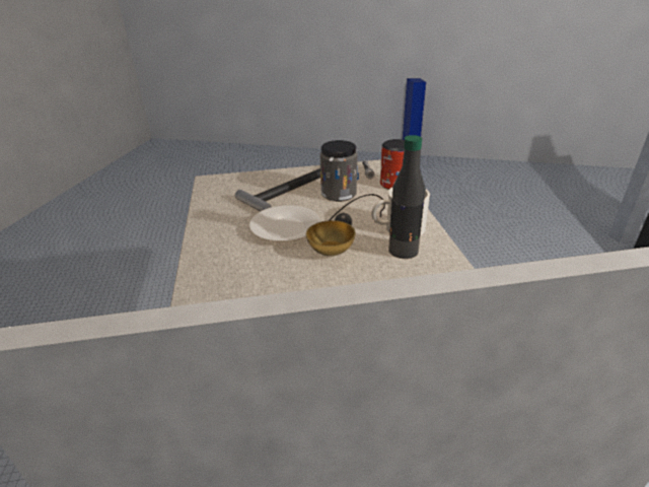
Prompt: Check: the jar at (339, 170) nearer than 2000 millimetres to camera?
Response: yes

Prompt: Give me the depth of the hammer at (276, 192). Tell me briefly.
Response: Maybe 1070 millimetres.

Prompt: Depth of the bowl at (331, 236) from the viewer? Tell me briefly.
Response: 907 millimetres, roughly.

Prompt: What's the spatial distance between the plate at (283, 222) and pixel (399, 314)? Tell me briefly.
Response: Close to 709 millimetres.

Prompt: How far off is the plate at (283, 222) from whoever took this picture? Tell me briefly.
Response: About 974 millimetres.

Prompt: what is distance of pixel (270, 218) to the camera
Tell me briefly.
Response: Around 983 millimetres.

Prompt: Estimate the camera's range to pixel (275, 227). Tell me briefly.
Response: Pixel (275, 227) sits about 956 millimetres away.

